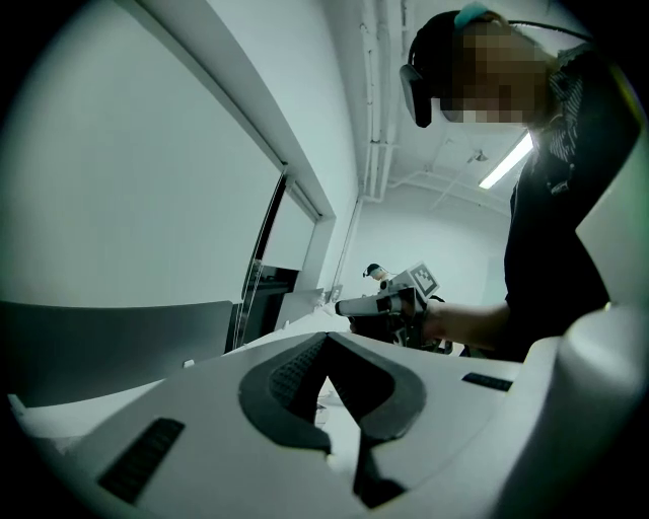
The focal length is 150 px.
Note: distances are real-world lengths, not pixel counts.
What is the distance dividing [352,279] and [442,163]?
8.603 feet

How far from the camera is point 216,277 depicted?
1.967 ft

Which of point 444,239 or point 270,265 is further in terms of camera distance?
point 444,239

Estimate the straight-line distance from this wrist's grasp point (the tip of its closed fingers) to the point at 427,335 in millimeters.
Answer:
226

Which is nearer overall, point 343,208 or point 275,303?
point 275,303

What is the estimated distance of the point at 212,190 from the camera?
0.48 m

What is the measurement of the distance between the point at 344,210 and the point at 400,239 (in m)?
1.32

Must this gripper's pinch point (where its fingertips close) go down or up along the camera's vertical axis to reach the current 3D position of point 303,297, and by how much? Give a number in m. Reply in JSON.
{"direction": "down", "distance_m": 0.227}

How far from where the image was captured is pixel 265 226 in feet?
3.20

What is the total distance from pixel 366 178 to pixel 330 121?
149.5cm

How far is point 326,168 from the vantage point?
101.9 centimetres

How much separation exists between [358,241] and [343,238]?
47.7 cm

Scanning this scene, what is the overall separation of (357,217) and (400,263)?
3.621ft

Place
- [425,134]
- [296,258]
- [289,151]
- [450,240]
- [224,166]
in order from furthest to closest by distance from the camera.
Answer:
1. [450,240]
2. [425,134]
3. [296,258]
4. [289,151]
5. [224,166]

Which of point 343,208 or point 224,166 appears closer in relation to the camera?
point 224,166

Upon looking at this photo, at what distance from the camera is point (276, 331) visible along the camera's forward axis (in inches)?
33.15

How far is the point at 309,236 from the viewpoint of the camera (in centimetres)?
158.5

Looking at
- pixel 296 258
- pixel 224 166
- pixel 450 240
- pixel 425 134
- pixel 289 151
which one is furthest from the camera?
pixel 450 240

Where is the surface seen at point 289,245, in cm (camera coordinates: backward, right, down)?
(-123.9, -28.1, -10.8)

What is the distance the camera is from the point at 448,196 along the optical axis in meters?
2.43

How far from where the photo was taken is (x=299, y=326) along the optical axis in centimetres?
101.5

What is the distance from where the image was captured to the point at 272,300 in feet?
4.70

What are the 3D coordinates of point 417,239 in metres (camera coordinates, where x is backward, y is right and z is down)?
(-2.485, 1.670, -0.344)

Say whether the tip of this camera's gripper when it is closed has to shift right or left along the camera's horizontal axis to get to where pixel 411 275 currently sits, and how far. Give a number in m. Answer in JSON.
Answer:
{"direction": "right", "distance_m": 0.140}

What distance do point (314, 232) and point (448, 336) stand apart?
150.3cm

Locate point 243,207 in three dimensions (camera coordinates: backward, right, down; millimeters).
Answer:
(-651, -372, -242)

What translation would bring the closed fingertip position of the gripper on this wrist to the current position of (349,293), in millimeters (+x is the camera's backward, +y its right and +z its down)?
(-2506, 439, 551)
